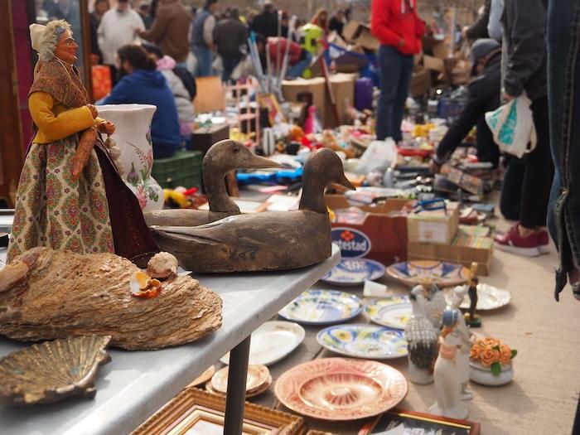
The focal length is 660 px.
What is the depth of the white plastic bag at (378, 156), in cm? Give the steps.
Opposite edges: (358, 160), (397, 160)
True size ≈ 30.8 cm
Size in pixels = 397 - 358 = 39 px
Distance from the camera = focal length * true size / size in pixels = 660 * 30.8 / 39 = 521.2 cm
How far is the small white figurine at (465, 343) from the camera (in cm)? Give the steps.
Opposite edges: (458, 285), (467, 400)
True size ≈ 37.5 cm
Size in pixels = sqrt((467 - 458)^2 + (400 - 285)^2) = 115 px
Distance from the camera = focal length * true size / size in pixels = 660 * 37.5 / 115 = 215.2 cm
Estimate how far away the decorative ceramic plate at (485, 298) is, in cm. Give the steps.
Opposite edges: (444, 296), (511, 296)
True size ≈ 31.4 cm
Size in pixels = 511 - 444 = 67 px
Distance from the camera = focal length * true size / size in pixels = 660 * 31.4 / 67 = 309.3 cm
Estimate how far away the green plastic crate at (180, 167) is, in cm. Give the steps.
Opposite edges: (152, 170), (201, 170)
True size ≈ 33.4 cm
Size in pixels = 201 - 152 = 49 px
Distance from the camera = focal length * true size / size in pixels = 660 * 33.4 / 49 = 449.9 cm
